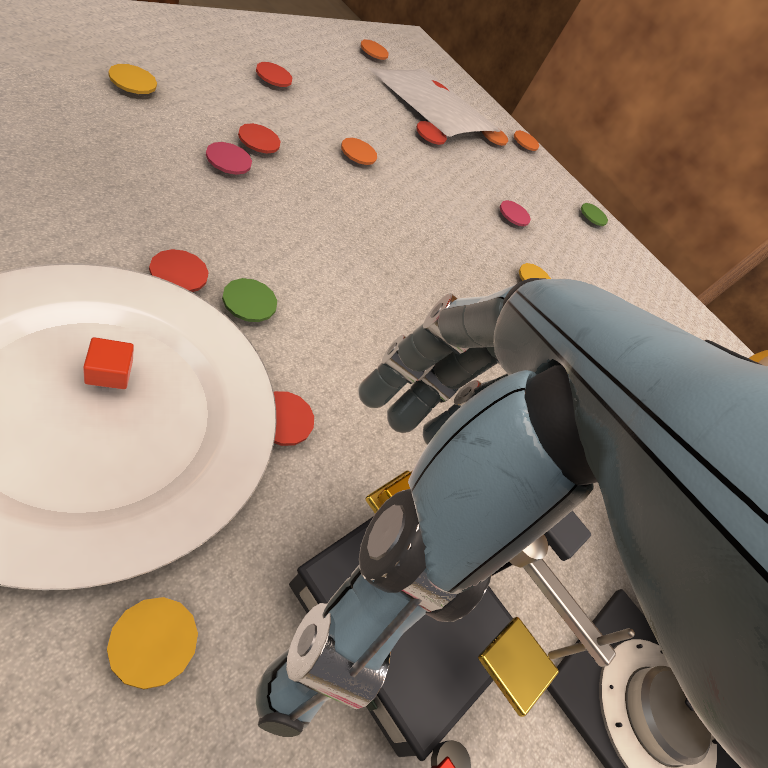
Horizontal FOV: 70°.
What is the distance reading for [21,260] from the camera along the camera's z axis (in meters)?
0.444

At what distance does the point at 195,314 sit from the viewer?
0.460m

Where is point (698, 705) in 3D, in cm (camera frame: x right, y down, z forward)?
(3.7, 3.7, 6.3)

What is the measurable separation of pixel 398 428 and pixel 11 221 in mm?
417

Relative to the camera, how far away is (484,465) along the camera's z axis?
0.106 metres

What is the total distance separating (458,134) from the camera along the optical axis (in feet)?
2.875

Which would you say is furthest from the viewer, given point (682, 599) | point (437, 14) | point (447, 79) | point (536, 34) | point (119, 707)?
point (437, 14)

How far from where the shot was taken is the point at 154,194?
0.542 m

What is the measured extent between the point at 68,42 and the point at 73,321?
0.414m

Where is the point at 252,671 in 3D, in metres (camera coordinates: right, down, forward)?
(-0.083, 0.183, 0.345)

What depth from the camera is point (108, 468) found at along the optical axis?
1.230ft

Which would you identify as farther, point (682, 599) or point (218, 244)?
point (218, 244)

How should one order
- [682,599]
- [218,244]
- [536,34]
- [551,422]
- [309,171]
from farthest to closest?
[536,34] > [309,171] > [218,244] > [551,422] > [682,599]

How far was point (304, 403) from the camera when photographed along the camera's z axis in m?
0.458

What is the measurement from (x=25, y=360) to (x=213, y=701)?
0.884ft

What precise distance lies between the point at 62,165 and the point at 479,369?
49.2 centimetres

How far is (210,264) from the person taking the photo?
520 millimetres

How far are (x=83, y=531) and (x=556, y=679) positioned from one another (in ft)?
1.150

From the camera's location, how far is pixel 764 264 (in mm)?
1982

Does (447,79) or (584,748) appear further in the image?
(447,79)

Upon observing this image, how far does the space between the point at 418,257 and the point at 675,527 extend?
0.613 m

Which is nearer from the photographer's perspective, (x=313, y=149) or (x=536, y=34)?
(x=313, y=149)

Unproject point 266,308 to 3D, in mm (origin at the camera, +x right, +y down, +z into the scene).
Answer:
(-108, -69, 499)
